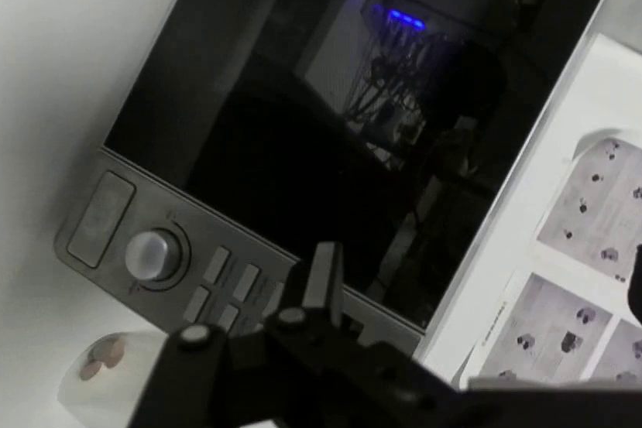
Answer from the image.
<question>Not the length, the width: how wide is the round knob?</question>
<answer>Roughly 0.031 metres</answer>
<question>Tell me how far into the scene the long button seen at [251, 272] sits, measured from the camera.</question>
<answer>Roughly 0.314 metres</answer>
